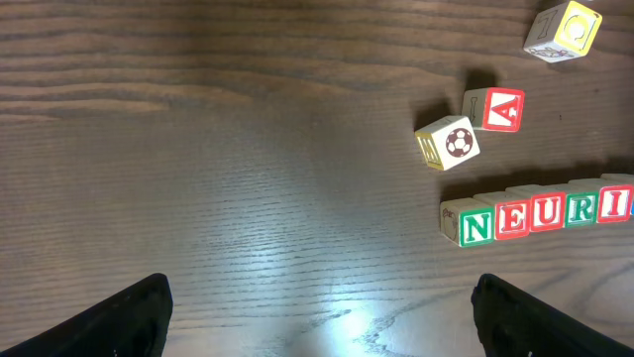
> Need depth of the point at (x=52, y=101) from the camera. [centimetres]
22.2cm
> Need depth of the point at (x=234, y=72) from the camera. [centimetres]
23.3cm
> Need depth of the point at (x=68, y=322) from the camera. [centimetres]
6.8cm
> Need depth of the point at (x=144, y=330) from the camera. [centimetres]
8.6cm
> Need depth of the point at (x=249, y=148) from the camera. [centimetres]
24.4cm
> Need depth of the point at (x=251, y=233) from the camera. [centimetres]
25.5cm
